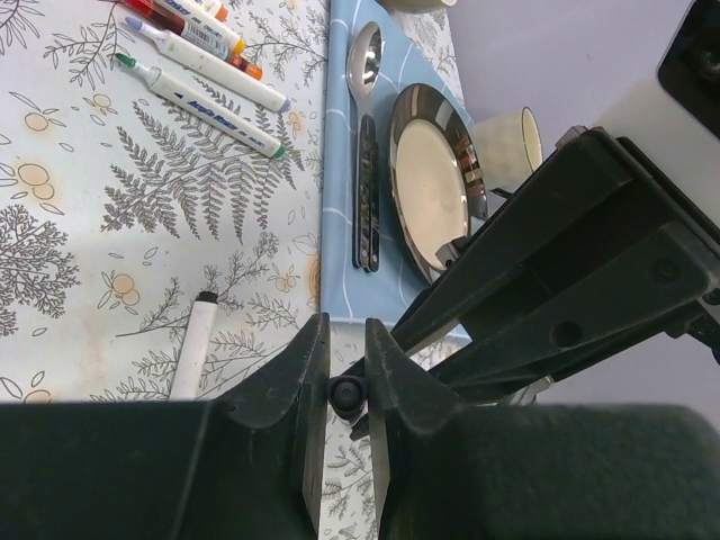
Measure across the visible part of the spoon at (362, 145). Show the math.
True size ≈ 20.6 cm
Endpoints: (360, 266), (365, 25)
Size in pixels = √((365 - 360)² + (266 - 25)²) = 241 px
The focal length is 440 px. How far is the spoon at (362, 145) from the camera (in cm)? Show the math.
Distance = focal length × true size / size in pixels = 440 × 20.6 / 241 = 37.6 cm
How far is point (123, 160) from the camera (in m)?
0.220
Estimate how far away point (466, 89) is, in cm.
65.3
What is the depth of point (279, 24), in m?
0.324
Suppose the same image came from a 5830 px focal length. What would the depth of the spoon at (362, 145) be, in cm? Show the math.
Distance = focal length × true size / size in pixels = 5830 × 20.6 / 241 = 498.3 cm
